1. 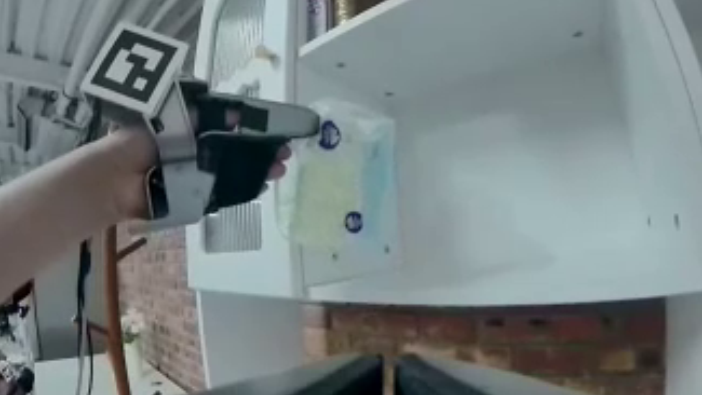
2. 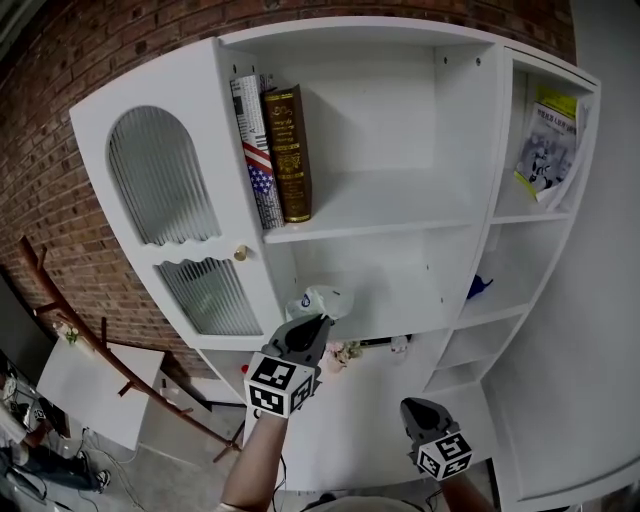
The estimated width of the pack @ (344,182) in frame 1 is 4 inches.
